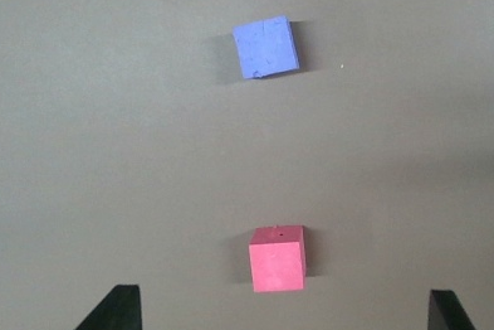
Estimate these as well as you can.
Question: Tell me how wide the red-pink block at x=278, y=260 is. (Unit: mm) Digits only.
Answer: 65

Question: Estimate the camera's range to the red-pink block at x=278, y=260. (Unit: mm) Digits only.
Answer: 574

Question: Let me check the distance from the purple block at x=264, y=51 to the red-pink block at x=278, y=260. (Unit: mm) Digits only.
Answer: 243

